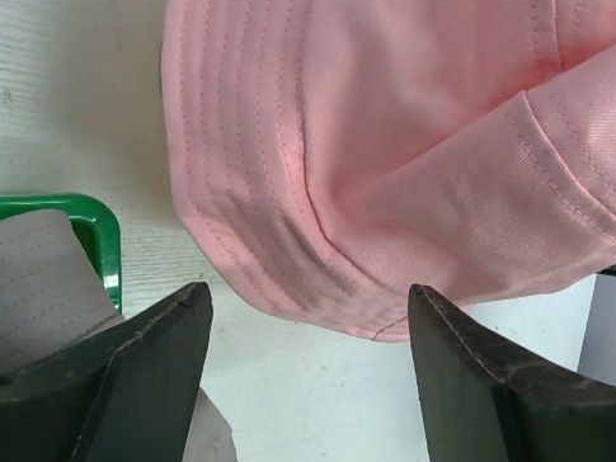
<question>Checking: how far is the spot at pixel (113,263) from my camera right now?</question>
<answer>236 mm</answer>
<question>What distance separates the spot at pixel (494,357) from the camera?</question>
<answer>87 mm</answer>
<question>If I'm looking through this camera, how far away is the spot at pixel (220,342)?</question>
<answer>356 mm</answer>
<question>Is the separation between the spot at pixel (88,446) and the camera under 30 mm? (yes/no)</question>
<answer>no</answer>
